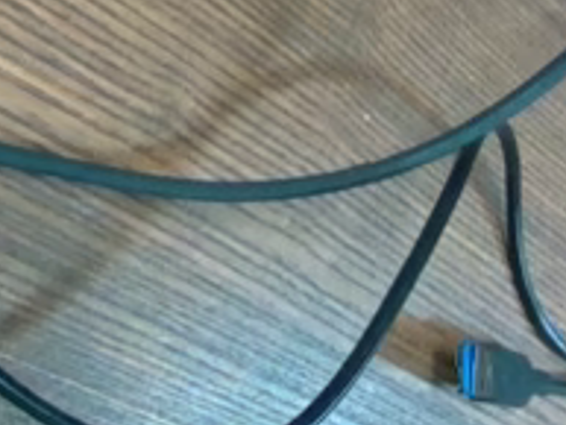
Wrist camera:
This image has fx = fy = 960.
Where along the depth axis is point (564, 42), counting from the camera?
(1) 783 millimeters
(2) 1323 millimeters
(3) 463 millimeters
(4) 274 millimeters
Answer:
(4)
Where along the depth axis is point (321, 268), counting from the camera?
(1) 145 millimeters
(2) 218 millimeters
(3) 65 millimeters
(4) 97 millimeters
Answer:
(2)
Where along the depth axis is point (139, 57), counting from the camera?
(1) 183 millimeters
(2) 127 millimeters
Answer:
(1)
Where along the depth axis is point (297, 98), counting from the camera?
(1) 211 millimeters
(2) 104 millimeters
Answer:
(1)
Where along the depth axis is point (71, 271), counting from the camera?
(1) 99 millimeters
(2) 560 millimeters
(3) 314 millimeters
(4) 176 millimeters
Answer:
(4)
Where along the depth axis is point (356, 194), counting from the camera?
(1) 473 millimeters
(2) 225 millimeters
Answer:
(2)
